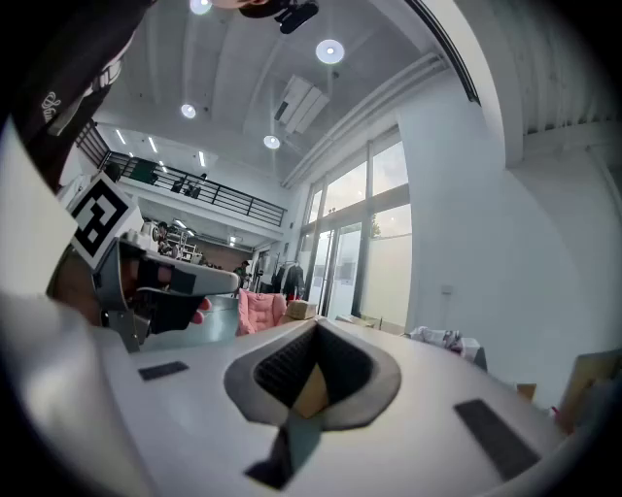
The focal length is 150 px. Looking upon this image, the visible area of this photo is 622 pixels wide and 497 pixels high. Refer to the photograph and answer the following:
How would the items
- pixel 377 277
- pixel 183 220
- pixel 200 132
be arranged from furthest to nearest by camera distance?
pixel 183 220
pixel 200 132
pixel 377 277

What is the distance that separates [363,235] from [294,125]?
12.484ft

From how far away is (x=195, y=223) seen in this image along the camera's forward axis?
4.59m

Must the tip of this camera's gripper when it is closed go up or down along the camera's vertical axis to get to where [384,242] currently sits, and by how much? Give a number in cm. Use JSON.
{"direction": "up", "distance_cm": 11.4}

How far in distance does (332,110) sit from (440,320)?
4.75 meters

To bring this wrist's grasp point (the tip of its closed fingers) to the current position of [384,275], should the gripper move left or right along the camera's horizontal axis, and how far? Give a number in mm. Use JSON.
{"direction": "right", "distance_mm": 1008}

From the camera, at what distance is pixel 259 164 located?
4674 millimetres

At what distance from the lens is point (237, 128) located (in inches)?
138.61

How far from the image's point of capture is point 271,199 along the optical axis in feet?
16.75

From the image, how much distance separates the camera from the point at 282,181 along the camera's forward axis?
5.44 m

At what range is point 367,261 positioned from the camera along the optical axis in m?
2.37

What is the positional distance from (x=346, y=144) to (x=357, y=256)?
299.0 cm

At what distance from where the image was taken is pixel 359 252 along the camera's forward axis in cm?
252.3

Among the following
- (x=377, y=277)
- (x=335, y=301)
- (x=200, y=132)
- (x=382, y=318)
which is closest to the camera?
(x=382, y=318)

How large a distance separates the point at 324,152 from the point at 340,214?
225.5 centimetres

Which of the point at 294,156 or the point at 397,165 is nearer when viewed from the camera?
the point at 397,165

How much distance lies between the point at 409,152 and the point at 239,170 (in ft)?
16.50

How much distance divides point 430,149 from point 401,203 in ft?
2.99

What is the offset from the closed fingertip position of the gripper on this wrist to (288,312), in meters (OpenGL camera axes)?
(-0.233, -0.500, -1.037)

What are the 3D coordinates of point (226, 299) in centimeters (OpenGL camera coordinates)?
(-279.1, -166.4, -396.3)

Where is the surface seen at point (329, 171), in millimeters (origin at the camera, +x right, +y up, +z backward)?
(421, 2414, -4396)

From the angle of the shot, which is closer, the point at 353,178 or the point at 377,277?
the point at 377,277

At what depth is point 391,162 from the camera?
2460mm

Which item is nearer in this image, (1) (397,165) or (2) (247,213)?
(1) (397,165)

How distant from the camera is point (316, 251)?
3666 millimetres

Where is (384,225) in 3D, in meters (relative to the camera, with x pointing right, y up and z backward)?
(1.131, 0.341, -2.309)

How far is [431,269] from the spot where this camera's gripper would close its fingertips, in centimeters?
165.5
